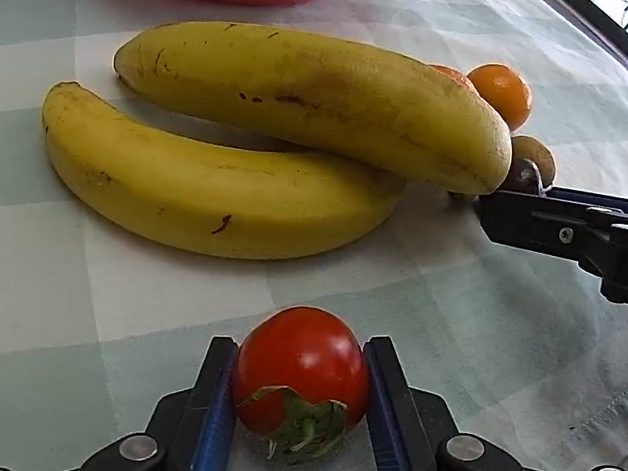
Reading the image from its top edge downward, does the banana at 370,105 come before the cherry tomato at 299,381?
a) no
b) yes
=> b) yes
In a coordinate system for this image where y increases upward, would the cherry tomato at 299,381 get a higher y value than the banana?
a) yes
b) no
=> b) no
